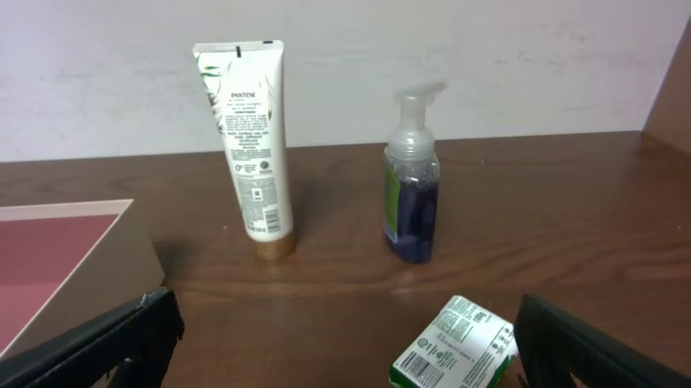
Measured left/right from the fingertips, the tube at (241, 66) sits 0.084m left.
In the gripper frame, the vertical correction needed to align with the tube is 0.047m up.
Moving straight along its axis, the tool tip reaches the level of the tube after 0.229m.
